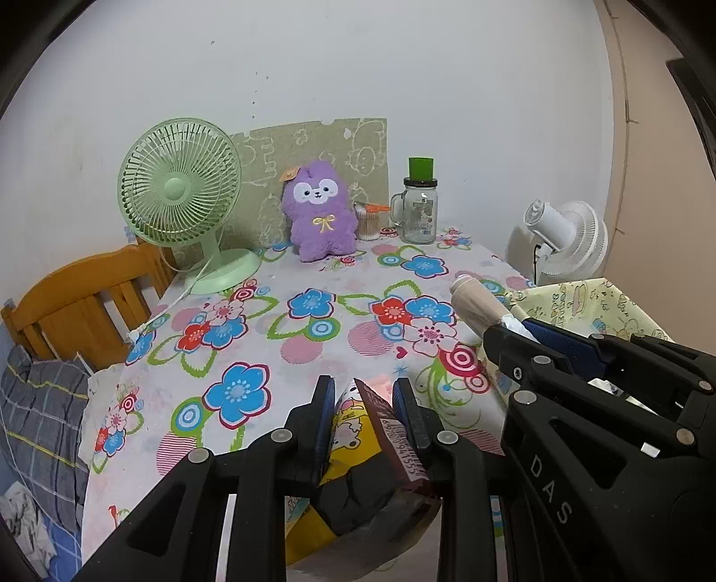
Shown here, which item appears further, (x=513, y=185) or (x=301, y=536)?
(x=513, y=185)

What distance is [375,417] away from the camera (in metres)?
0.085

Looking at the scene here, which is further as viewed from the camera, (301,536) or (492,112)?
(492,112)

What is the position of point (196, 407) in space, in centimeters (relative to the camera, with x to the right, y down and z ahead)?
(-18.5, 10.6, 25.7)

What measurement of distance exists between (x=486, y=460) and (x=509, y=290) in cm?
41.9

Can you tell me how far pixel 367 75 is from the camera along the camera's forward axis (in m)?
0.454

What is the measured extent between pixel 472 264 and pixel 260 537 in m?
0.531

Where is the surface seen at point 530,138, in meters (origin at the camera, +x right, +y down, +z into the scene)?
(0.528, -0.545, 0.611)

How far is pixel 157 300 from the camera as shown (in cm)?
59.0

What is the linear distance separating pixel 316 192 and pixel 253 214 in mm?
177

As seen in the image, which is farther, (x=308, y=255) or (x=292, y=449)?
(x=308, y=255)

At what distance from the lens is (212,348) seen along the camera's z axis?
1.109 ft

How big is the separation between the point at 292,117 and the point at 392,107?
9.14 inches

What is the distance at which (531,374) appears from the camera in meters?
0.080

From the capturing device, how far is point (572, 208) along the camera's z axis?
62.5 cm

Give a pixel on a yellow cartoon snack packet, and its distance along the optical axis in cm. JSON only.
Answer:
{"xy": [358, 430], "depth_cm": 8.0}

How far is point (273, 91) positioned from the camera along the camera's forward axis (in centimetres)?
42.8

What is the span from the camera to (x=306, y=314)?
0.391 m
